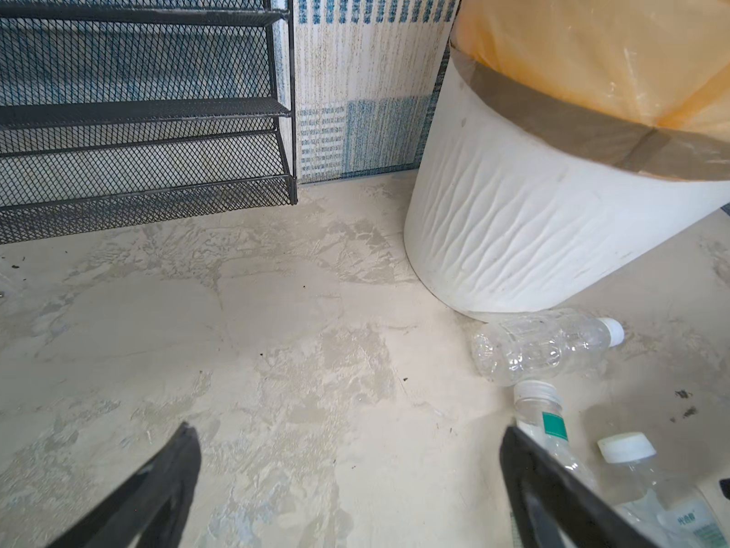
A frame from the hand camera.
where's the white ribbed bin at (526, 219) from the tool tip, lateral vertical and depth
Round it. Write numbers in words. Right: fourteen centimetres; up: one centimetre; forward: sixteen centimetres
